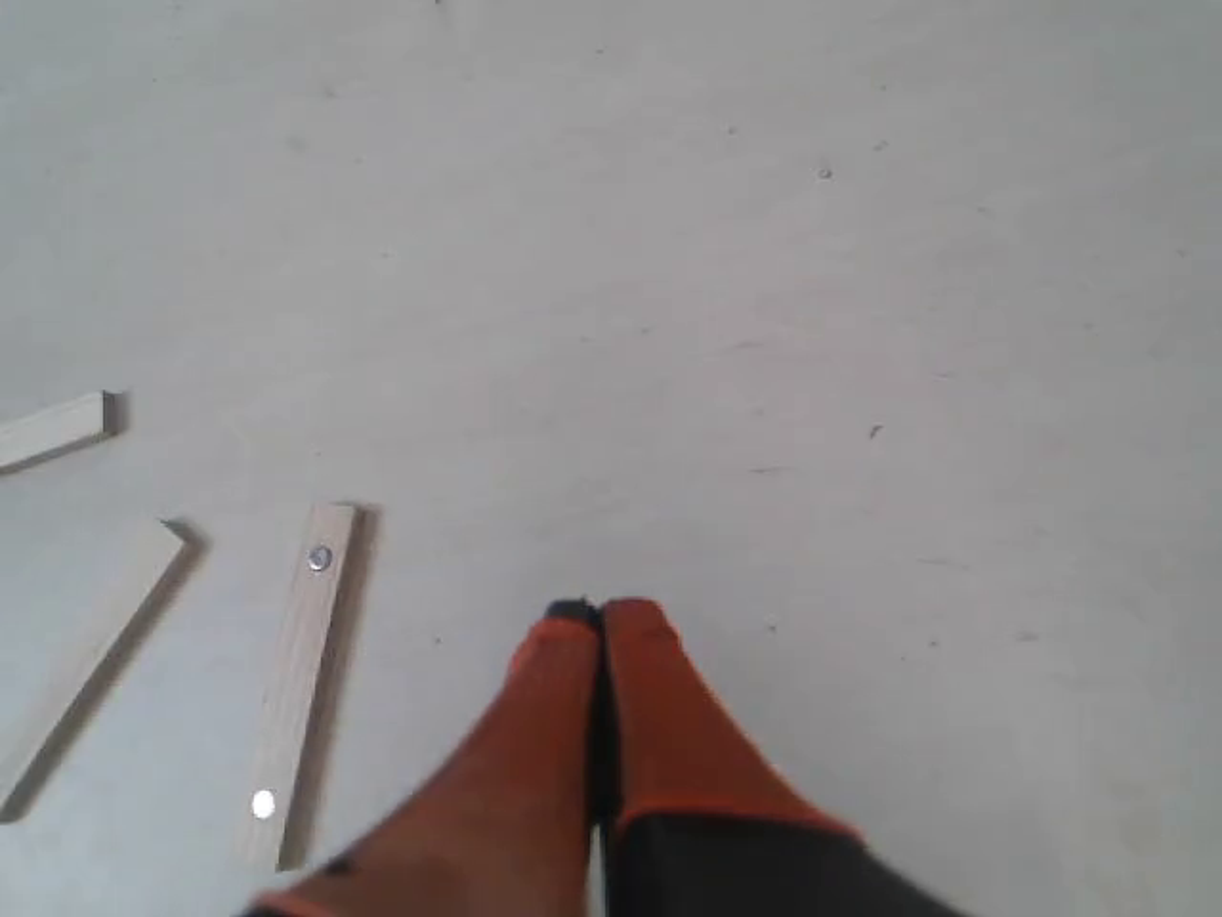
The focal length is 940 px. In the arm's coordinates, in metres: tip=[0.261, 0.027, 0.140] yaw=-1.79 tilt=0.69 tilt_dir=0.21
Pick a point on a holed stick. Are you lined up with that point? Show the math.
Holed stick: at (308, 669)
Where the gripper would land if lowered vertically: (776, 672)
Offset right in the image ~ -0.151 m
Offset up in the image ~ -0.001 m
Image right, in the arm's axes = (cos(yaw), sin(yaw)) = (cos(-1.79), sin(-1.79)) = (-0.217, -0.976)
Image up, in the arm's axes = (-sin(yaw), cos(yaw)) = (0.976, -0.217)
Move = offset right * image right + offset up * image up = -0.151 * (-0.217, -0.976) + (-0.001) * (0.976, -0.217) = (0.032, 0.148) m
Target = tip + move = (0.261, 0.027) + (0.032, 0.148) = (0.293, 0.175) m
Length of the move = sqrt(0.032**2 + 0.148**2) = 0.151 m
Lined up (within 0.02 m)? 0.151 >= 0.02, so no
